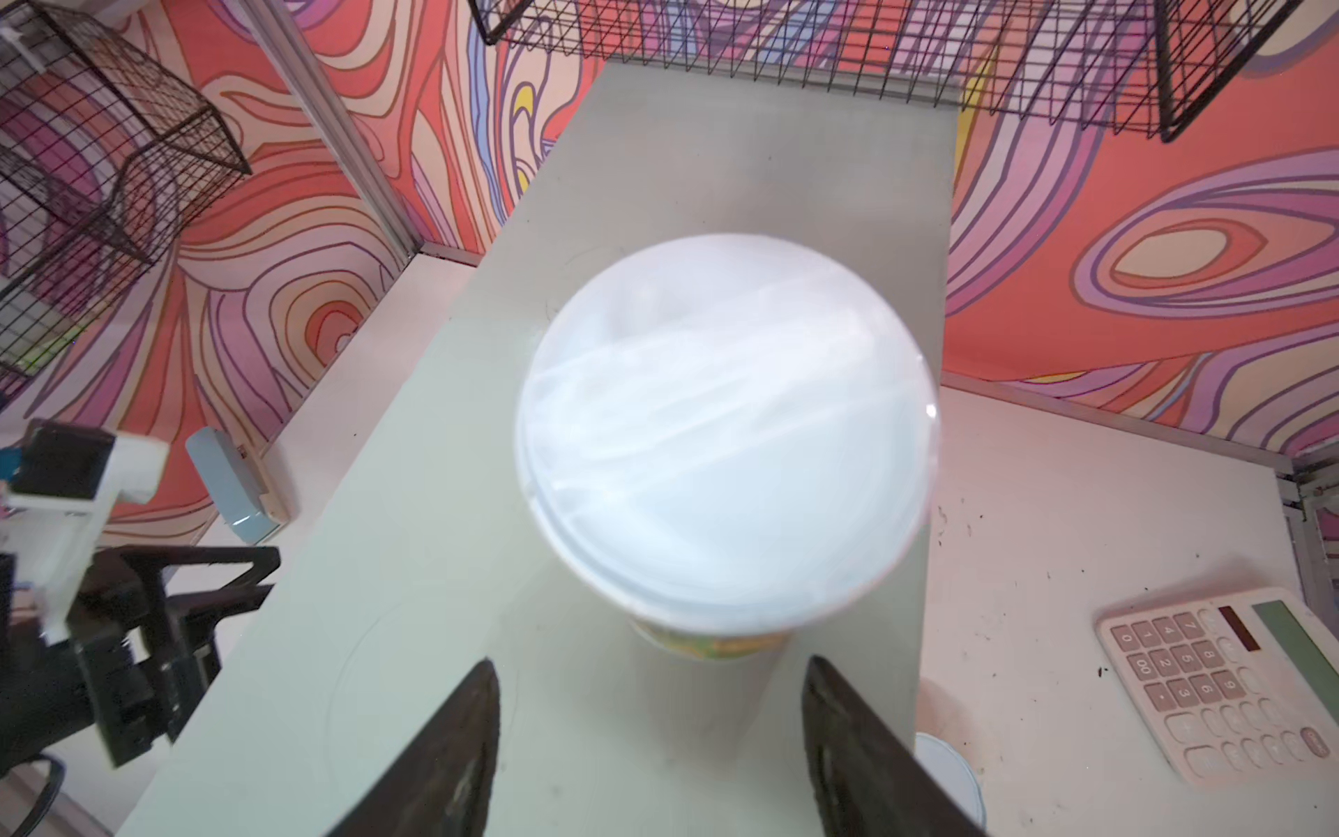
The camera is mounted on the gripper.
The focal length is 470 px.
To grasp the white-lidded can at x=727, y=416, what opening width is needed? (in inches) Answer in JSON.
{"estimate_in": 2.8}
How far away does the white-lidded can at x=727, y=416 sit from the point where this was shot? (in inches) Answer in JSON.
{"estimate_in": 3.2}
